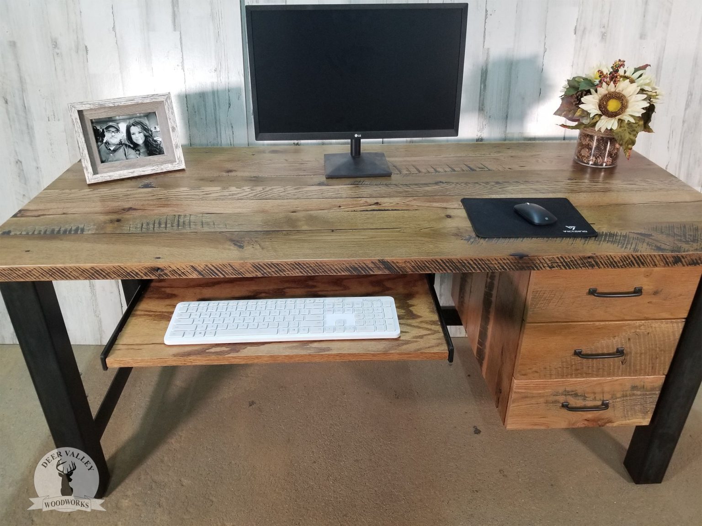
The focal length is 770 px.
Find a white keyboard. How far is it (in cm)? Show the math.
Position in the image: (281, 319)
Opposite edges: (170, 325), (395, 315)
Apparent size = sqrt((395 - 170)^2 + (325 - 315)^2) = 225 px
Real size ≈ 45.2 cm
Distance = focal length * real size / apparent size = 770 * 45.2 / 225 = 154.7 cm
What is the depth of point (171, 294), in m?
1.696
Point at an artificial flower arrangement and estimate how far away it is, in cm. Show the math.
Position in the image: (611, 102)
Opposite edges: (561, 102), (658, 102)
Apparent size = 658 - 561 = 97 px
Real size ≈ 21.9 cm
Distance = focal length * real size / apparent size = 770 * 21.9 / 97 = 173.8 cm
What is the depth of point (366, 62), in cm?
172.7
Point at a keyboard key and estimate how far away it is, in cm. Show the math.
Position in the image: (247, 332)
Opposite edges: (217, 332), (284, 333)
Apparent size = sqrt((284 - 217)^2 + (333 - 332)^2) = 67 px
Real size ≈ 13.0 cm
Distance = focal length * real size / apparent size = 770 * 13.0 / 67 = 149.4 cm
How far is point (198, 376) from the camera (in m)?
2.167
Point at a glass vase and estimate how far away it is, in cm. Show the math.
Position in the image: (597, 149)
Opposite edges: (577, 142), (618, 155)
Apparent size = sqrt((618 - 577)^2 + (155 - 142)^2) = 43 px
Real size ≈ 10.1 cm
Distance = focal length * real size / apparent size = 770 * 10.1 / 43 = 180.9 cm
